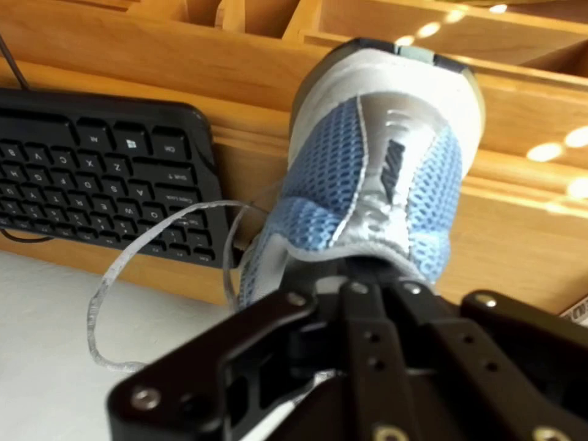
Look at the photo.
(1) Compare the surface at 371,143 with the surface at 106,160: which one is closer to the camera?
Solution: The surface at 371,143.
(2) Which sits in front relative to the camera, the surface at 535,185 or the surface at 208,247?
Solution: The surface at 535,185.
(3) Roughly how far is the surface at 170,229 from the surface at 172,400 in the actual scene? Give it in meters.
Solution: About 0.227 metres.
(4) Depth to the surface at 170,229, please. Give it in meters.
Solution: About 0.300 metres.
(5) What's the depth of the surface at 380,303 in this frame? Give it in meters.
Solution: About 0.121 metres.
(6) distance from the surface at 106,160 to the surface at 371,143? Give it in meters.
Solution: About 0.173 metres.
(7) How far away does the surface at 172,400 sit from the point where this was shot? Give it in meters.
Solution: About 0.084 metres.
